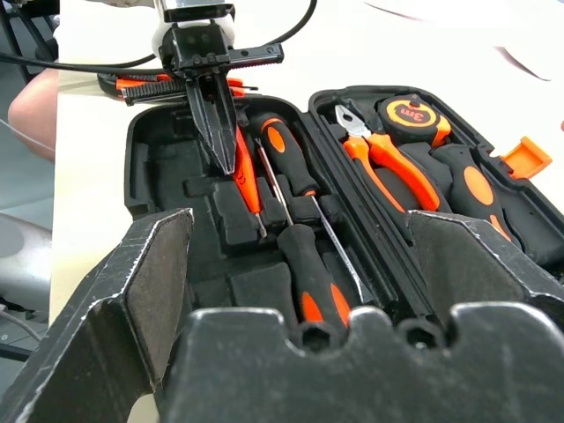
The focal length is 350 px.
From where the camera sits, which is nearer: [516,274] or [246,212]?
[516,274]

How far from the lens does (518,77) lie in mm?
431

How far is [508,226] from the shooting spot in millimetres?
240

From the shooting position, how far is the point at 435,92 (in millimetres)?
385

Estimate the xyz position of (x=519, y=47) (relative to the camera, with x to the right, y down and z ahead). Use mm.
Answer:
(329, -222, 470)

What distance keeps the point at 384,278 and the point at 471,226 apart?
134mm

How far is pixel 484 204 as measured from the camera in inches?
9.49

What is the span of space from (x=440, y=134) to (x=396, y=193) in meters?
0.090

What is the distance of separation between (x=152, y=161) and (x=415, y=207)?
0.634 feet

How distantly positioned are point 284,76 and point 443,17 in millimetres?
335

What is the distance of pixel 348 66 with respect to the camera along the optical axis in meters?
0.405

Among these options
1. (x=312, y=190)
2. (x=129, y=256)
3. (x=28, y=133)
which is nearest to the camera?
(x=129, y=256)

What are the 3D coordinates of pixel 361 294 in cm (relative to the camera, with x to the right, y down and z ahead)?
(4.7, 4.8, 19.7)

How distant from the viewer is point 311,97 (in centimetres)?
31.0

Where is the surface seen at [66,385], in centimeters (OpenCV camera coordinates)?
(-3.1, 2.6, 5.1)

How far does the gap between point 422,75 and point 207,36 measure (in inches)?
11.12

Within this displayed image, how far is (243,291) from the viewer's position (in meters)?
0.189

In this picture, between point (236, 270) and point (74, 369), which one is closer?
point (74, 369)

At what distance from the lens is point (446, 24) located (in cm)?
51.9

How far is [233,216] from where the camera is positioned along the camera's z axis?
22.1cm

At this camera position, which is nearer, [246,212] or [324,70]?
[246,212]

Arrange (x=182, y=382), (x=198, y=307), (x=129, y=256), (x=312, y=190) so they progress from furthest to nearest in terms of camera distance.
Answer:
(x=312, y=190), (x=198, y=307), (x=129, y=256), (x=182, y=382)

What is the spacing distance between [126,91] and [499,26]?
562mm
